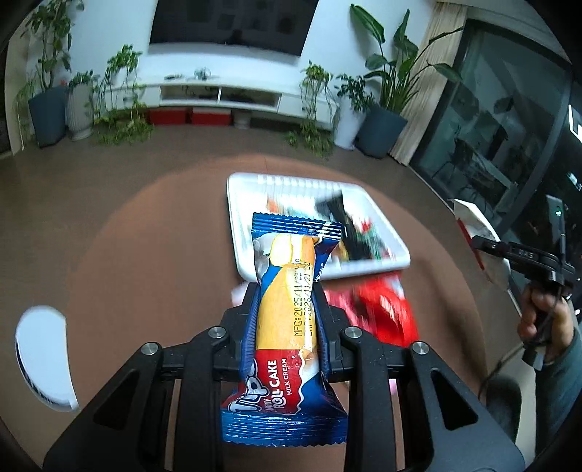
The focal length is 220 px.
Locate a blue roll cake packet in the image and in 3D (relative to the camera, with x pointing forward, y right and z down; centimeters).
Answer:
(287, 320), at (9.1, 0.2, 3.7)

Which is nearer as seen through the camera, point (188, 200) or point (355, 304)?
point (355, 304)

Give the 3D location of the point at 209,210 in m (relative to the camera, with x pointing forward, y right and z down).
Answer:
(0.354, -0.120, -0.037)

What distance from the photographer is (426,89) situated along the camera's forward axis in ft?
5.469

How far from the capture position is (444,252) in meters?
0.449

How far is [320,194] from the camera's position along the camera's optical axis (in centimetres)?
42.8

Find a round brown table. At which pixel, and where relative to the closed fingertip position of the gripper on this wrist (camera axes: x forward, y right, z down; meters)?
(146, 253), offset (0.137, -0.188, -0.006)

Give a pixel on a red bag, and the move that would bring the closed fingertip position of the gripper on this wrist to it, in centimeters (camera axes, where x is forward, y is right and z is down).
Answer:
(385,312), offset (12.0, 12.9, 6.5)

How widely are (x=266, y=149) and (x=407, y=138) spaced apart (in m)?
1.661

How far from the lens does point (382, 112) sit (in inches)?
67.79

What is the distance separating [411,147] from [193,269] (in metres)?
2.650

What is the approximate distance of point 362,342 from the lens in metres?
0.070

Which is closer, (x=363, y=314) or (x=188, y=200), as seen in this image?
(x=363, y=314)

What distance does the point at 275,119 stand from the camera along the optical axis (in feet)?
6.199

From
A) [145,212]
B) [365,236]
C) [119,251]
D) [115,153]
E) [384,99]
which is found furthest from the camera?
[384,99]

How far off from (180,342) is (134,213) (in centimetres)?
22.4

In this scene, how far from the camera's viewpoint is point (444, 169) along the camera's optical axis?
206.7 centimetres

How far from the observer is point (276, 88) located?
1583mm

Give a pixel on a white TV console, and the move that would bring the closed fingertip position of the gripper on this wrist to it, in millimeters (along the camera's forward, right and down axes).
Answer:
(218, 96), offset (1359, -511, -1110)

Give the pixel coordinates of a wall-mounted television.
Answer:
(232, 25)

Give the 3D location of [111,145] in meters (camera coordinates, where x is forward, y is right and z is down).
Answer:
(1.216, -1.278, -0.649)

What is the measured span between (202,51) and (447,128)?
2655mm
